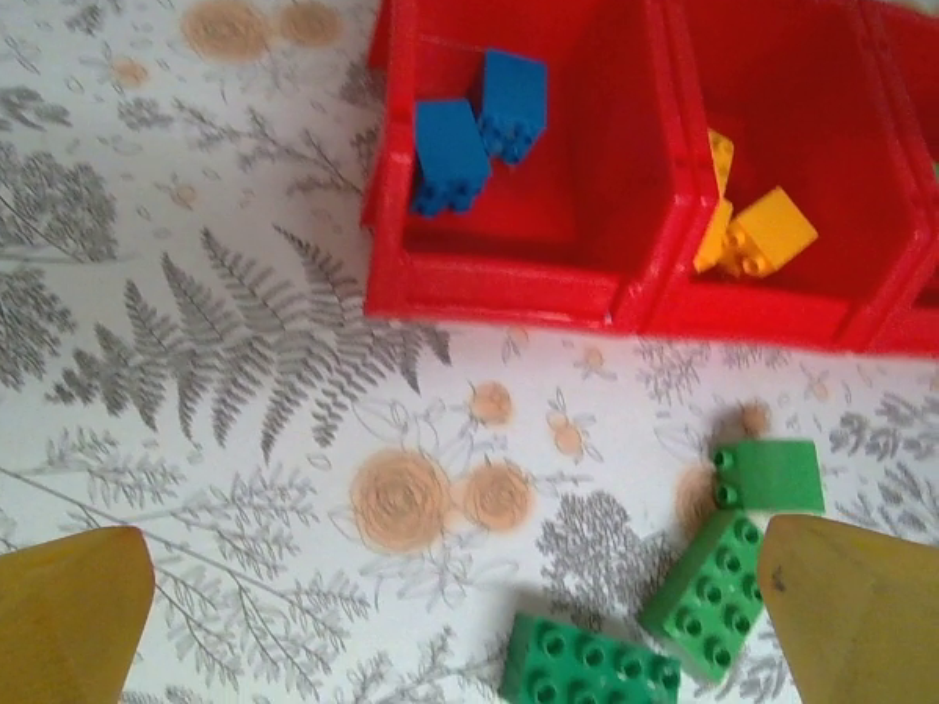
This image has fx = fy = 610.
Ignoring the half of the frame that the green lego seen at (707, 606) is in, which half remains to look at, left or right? Left
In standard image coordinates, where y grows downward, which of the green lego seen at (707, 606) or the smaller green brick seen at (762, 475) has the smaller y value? The smaller green brick
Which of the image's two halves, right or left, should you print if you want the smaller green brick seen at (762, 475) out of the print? Left
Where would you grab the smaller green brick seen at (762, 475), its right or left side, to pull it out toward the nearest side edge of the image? Right
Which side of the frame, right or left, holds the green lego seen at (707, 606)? Right
